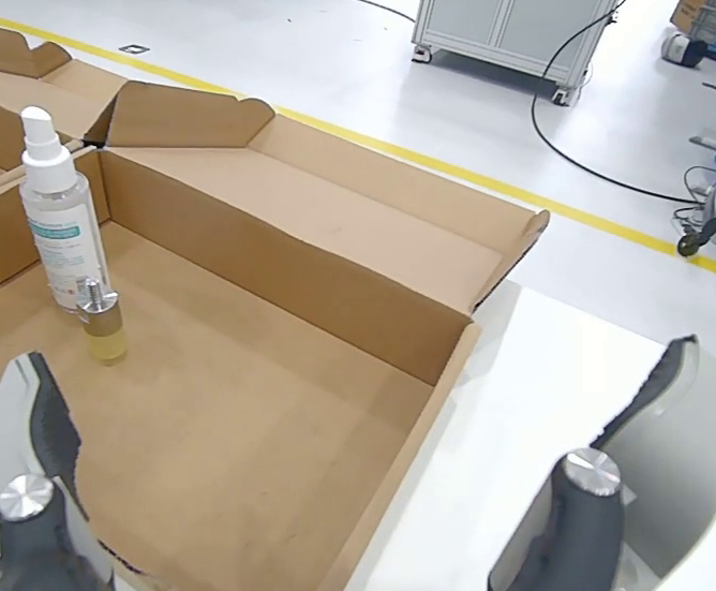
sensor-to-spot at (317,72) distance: 2.58 metres
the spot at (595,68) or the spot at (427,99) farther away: The spot at (595,68)
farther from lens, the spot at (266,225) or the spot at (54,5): The spot at (54,5)
